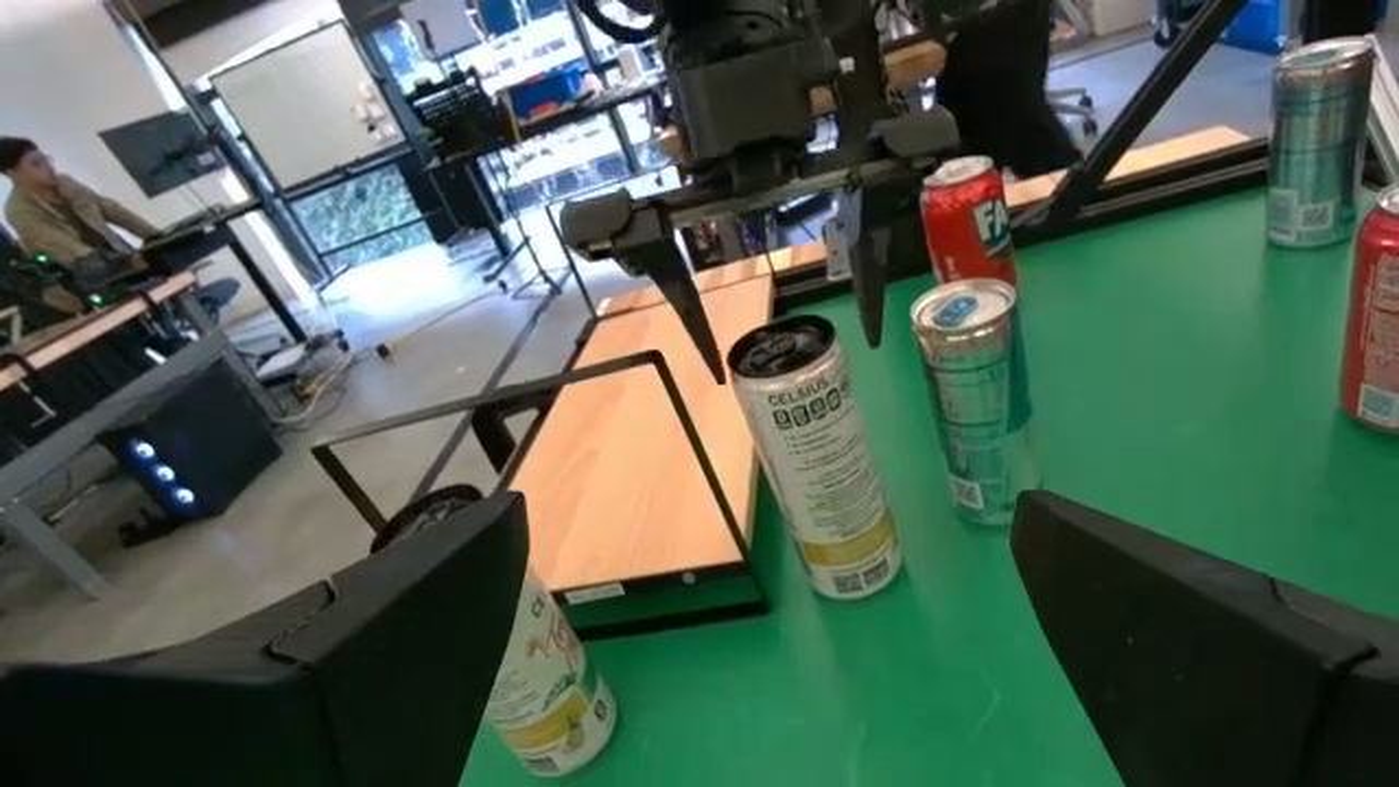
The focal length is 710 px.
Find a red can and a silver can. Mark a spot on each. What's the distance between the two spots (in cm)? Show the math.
Red can: at (965, 189), depth ≈ 53.8 cm
Silver can: at (965, 313), depth ≈ 35.8 cm
Offset in the image plane ≈ 13.5 cm
Depth offset = 53.8 - 35.8 = 18.0 cm
Total distance = √(offset in the image plane² + depth offset²) = √(13.5² + 18.0²) = 22.5 cm
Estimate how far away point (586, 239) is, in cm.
32.0
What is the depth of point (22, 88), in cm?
326.9
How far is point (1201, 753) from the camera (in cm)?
7.2
